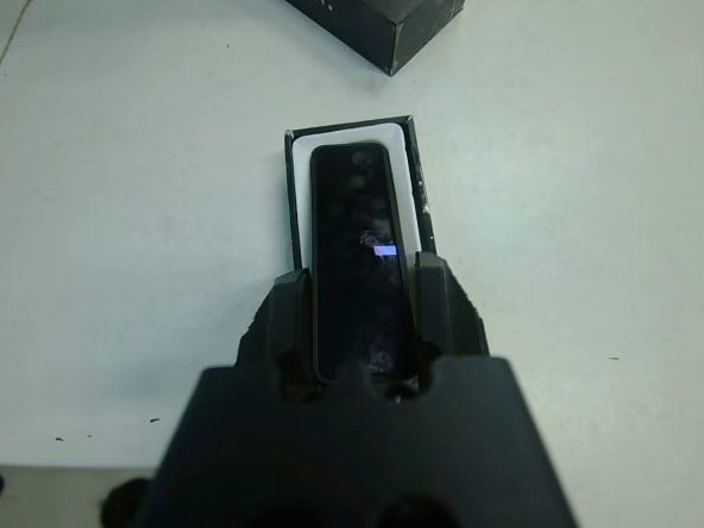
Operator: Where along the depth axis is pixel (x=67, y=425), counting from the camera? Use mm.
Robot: Around 130 mm
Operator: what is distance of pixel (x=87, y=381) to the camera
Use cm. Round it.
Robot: Around 13 cm
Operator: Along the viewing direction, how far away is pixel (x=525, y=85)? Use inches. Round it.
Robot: Around 6 in
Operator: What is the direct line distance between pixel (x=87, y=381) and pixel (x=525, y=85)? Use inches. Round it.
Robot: Around 9 in
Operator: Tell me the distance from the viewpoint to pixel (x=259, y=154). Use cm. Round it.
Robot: Around 16 cm
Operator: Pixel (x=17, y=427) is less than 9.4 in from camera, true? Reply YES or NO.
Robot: YES
